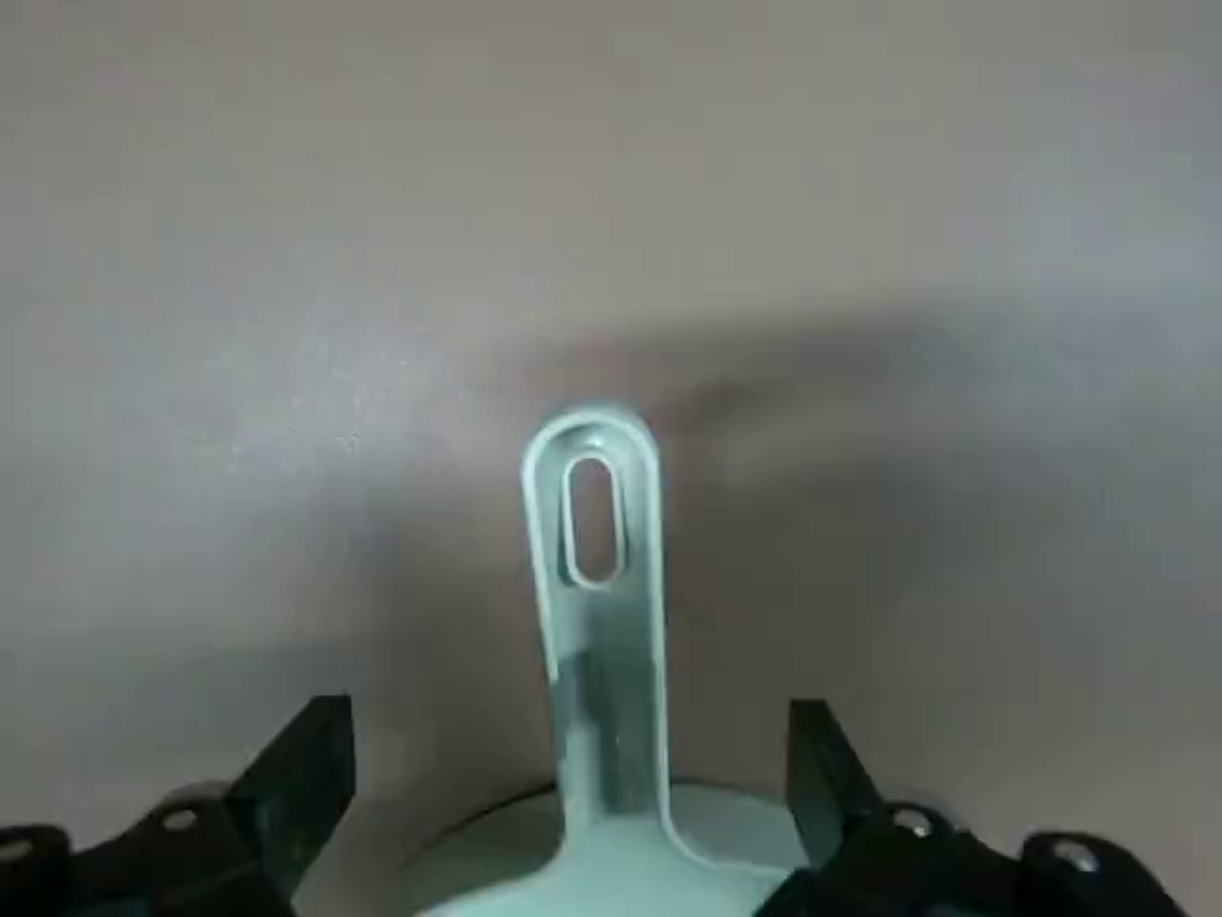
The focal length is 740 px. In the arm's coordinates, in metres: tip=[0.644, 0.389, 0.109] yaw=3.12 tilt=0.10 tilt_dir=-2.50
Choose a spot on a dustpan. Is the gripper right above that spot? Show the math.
Dustpan: at (606, 631)
Where the gripper would land: (574, 655)
Offset right in the picture: about 0.009 m
Offset up in the picture: about 0.006 m
Picture right, in the arm's axes = (cos(yaw), sin(yaw)) = (cos(3.12), sin(3.12)) = (-1.000, 0.022)
Picture up, in the arm's axes = (-sin(yaw), cos(yaw)) = (-0.022, -1.000)
Move = offset right * picture right + offset up * picture up = 0.009 * (-1.000, 0.022) + 0.006 * (-0.022, -1.000) = (-0.009, -0.006) m
Goal = tip + move = (0.644, 0.389) + (-0.009, -0.006) = (0.635, 0.383) m
Length of the move = sqrt((-0.009)^2 + (-0.006)^2) = 0.011 m
Lined up (within 0.02 m)? 0.011 < 0.02, so yes
